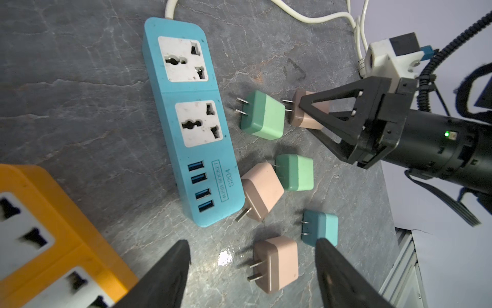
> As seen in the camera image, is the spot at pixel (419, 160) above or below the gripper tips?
In the camera image, the spot at pixel (419, 160) is above the gripper tips.
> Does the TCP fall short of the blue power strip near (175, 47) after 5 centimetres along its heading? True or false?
True.
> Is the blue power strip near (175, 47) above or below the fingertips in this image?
The blue power strip near (175, 47) appears above the fingertips in the image.
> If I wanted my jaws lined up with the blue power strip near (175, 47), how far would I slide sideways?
Should be 58 millimetres to the left.
